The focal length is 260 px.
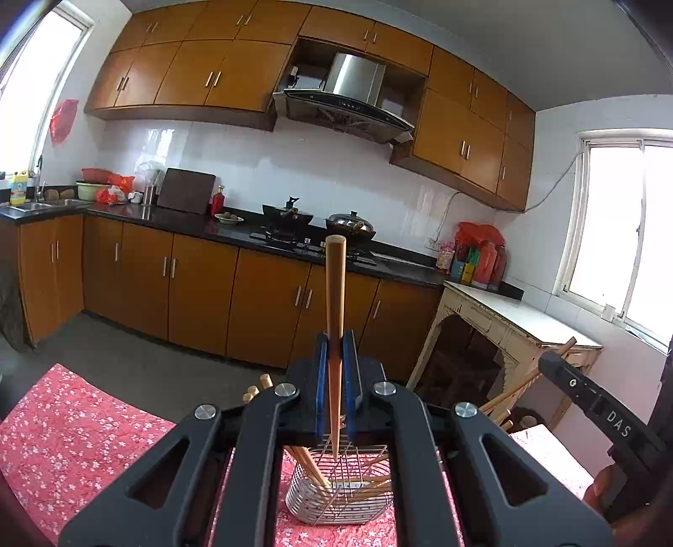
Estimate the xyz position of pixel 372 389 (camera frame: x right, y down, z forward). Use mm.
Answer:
(12, 39, 80)

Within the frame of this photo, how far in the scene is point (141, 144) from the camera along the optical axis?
4.664ft

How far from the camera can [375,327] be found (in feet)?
4.736

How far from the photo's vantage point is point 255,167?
1637 mm

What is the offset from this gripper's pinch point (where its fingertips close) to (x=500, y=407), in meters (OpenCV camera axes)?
(0.629, 0.478, 0.613)

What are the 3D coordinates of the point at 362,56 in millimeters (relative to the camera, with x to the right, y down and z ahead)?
(174, -1403, 1236)

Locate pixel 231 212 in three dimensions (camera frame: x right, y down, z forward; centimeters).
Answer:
(-72.6, -42.0, 166.6)

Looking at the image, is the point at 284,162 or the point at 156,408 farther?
the point at 284,162

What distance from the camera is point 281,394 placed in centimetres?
7.7

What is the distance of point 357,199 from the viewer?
1.797 meters

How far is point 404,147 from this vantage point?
152.8 centimetres

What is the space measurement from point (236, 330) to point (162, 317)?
1.506 feet

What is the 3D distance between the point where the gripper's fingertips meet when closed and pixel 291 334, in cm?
130.8

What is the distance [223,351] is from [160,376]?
16.23 inches

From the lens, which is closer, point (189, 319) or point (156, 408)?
point (156, 408)

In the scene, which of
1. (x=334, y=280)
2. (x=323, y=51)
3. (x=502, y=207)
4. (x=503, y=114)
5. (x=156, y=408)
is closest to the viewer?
(x=334, y=280)

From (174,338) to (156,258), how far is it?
0.477 m

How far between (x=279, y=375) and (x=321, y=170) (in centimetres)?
136.4

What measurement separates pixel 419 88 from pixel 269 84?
99.5cm

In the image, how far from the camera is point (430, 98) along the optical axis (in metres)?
1.325

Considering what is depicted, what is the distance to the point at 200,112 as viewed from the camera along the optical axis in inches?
49.44

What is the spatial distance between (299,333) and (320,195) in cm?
94.6

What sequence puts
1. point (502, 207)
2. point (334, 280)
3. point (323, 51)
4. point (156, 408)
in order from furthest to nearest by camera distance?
point (502, 207) > point (323, 51) > point (156, 408) > point (334, 280)

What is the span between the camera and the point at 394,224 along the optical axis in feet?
6.167

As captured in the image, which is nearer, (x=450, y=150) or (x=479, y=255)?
(x=450, y=150)

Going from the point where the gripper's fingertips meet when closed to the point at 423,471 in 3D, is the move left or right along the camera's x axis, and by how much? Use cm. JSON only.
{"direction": "right", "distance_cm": 2.1}

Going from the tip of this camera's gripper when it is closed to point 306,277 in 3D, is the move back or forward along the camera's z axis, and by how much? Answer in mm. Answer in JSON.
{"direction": "forward", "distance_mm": 1175}
